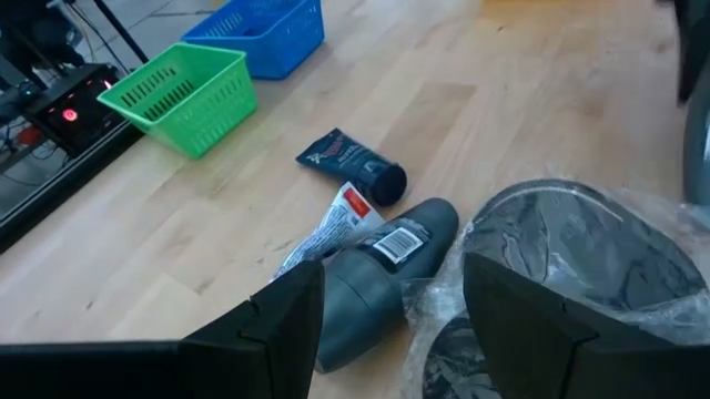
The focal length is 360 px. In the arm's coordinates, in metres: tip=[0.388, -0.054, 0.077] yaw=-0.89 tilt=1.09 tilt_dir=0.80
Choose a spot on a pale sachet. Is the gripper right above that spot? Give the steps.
Pale sachet: at (331, 226)
Spot straight below the gripper: (421, 362)
Gap right in the picture ≈ -0.043 m
Gap up in the picture ≈ 0.074 m
Picture right, in the arm's axes = (cos(yaw), sin(yaw)) = (cos(-0.89), sin(-0.89)) = (0.629, -0.777)
Picture up, in the arm's axes = (-sin(yaw), cos(yaw)) = (0.777, 0.629)
Move = gap right * picture right + gap up * picture up = -0.043 * (0.629, -0.777) + 0.074 * (0.777, 0.629) = (0.030, 0.080) m
New position = tip + move = (0.388, -0.054) + (0.030, 0.080) = (0.418, 0.026) m
Length of the move = sqrt(0.030^2 + 0.080^2) = 0.085 m
Lined up (within 0.02 m)? 0.085 >= 0.02, so no
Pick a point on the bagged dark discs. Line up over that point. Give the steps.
Bagged dark discs: at (577, 244)
Spot straight below the gripper: (421, 362)
Gap right in the picture ≈ 0.076 m
Gap up in the picture ≈ 0.032 m
Picture right, in the arm's axes = (cos(yaw), sin(yaw)) = (cos(-0.89), sin(-0.89)) = (0.629, -0.777)
Picture up, in the arm's axes = (-sin(yaw), cos(yaw)) = (0.777, 0.629)
Move = gap right * picture right + gap up * picture up = 0.076 * (0.629, -0.777) + 0.032 * (0.777, 0.629) = (0.073, -0.039) m
New position = tip + move = (0.388, -0.054) + (0.073, -0.039) = (0.461, -0.093) m
Length of the move = sqrt(0.073^2 + (-0.039)^2) = 0.083 m
Lined up to begin with (within 0.02 m)? 0.083 >= 0.02, so no
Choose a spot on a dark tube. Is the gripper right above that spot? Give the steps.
Dark tube: at (355, 166)
Spot straight below the gripper: (421, 362)
Gap right in the picture ≈ -0.028 m
Gap up in the picture ≈ 0.122 m
Picture right, in the arm's axes = (cos(yaw), sin(yaw)) = (cos(-0.89), sin(-0.89)) = (0.629, -0.777)
Picture up, in the arm's axes = (-sin(yaw), cos(yaw)) = (0.777, 0.629)
Move = gap right * picture right + gap up * picture up = -0.028 * (0.629, -0.777) + 0.122 * (0.777, 0.629) = (0.077, 0.098) m
New position = tip + move = (0.388, -0.054) + (0.077, 0.098) = (0.465, 0.044) m
Length of the move = sqrt(0.077^2 + 0.098^2) = 0.125 m
Lined up (within 0.02 m)? 0.125 >= 0.02, so no
